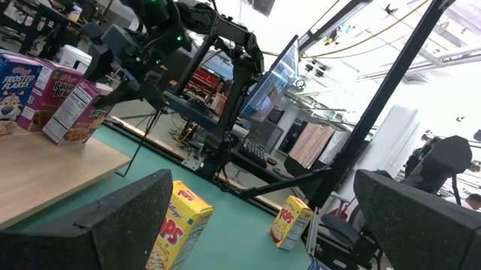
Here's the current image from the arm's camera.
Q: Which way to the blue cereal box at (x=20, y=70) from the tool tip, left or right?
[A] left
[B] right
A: A
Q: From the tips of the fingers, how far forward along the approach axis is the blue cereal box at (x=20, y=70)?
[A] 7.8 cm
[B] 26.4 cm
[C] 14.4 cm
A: B
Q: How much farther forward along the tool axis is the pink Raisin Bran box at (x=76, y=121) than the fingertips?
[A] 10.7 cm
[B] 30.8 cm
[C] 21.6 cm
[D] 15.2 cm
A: B
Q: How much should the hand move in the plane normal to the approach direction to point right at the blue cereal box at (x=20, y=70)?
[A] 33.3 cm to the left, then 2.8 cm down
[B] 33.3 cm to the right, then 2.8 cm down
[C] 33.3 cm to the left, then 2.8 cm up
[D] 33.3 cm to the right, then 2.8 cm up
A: C
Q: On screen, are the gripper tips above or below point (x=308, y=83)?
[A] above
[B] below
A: B
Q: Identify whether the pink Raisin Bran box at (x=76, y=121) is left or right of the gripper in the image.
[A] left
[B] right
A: A
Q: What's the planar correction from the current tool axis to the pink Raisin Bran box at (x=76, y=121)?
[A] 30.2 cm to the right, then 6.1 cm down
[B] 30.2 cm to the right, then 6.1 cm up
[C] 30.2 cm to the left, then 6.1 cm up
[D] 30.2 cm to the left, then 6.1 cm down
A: D
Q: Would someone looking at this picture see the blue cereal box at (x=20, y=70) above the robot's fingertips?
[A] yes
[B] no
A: A
